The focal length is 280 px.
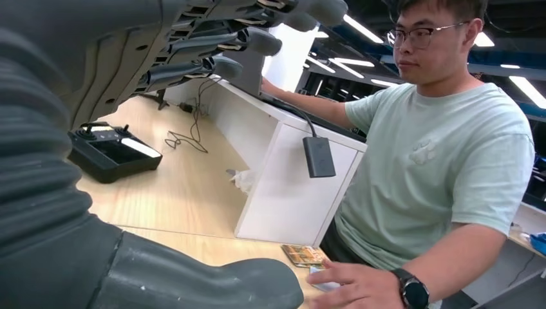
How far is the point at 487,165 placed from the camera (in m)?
0.488

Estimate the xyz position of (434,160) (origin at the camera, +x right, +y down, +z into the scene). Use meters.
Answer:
(0.341, 0.008, 0.588)

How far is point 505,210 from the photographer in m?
0.461

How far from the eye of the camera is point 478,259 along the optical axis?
433 mm

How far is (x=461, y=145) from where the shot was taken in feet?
1.793

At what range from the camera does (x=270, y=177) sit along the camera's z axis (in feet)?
1.568

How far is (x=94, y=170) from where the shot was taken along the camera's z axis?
1.601 ft

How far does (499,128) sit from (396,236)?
1.048 ft

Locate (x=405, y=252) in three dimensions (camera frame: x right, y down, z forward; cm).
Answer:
(31.7, 22.9, 66.3)

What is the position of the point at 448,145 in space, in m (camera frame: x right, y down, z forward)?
(0.359, -0.024, 0.567)

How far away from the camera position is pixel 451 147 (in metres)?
0.562

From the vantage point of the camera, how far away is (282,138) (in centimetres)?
46.0

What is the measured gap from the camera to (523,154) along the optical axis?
0.480 metres
